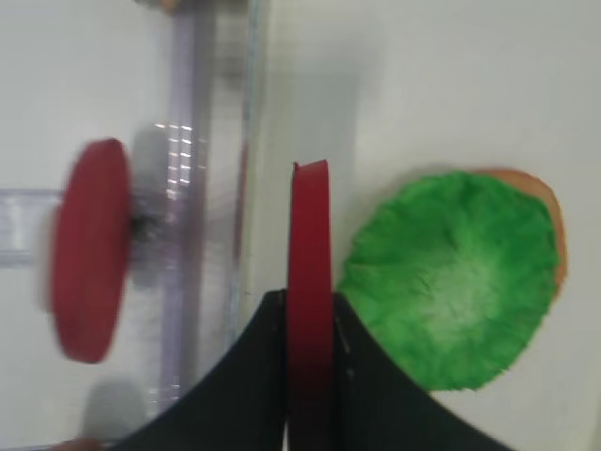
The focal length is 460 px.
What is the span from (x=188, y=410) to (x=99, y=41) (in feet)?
0.58

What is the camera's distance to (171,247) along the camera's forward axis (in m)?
0.21

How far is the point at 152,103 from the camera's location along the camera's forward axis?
20.3cm

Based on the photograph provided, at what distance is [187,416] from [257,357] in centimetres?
2.0

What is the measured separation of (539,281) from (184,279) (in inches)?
6.90

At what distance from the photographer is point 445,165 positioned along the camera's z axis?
0.758 feet

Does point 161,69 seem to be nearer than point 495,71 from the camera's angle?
Yes

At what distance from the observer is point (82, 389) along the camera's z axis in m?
0.22

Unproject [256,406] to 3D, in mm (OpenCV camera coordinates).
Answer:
(-7, 30, 69)

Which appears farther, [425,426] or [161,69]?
[161,69]

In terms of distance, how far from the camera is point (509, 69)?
226 millimetres

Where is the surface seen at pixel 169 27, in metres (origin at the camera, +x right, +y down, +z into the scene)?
(-0.056, -0.075, 0.198)

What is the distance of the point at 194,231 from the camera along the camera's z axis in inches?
8.48

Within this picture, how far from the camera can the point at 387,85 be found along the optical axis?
0.717 ft

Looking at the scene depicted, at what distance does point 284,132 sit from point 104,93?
0.260 ft

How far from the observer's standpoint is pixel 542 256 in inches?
9.02

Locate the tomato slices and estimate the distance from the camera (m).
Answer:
[310, 281], 0.102 m

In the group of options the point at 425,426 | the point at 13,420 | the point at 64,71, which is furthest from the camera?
the point at 13,420
